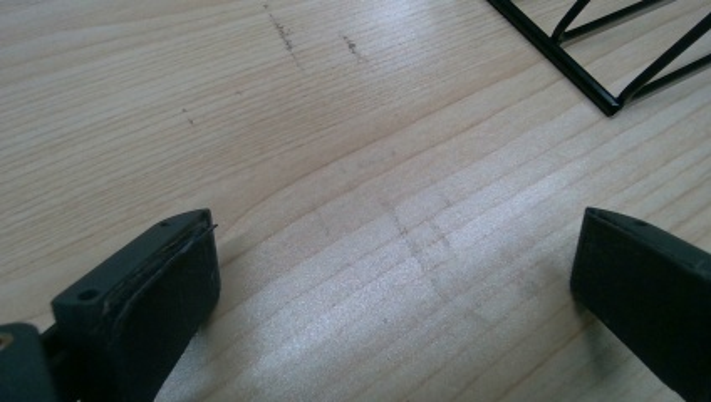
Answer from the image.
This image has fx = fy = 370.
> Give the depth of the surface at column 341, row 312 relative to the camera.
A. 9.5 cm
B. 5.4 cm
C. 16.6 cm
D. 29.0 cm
A.
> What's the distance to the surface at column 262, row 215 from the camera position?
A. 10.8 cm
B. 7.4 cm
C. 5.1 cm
A.
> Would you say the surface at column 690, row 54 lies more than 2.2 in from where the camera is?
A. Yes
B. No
A.
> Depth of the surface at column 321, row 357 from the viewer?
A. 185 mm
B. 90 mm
B.
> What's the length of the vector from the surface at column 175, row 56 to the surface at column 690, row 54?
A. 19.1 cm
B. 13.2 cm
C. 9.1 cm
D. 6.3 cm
A.
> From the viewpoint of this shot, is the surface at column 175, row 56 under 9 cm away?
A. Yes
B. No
B.
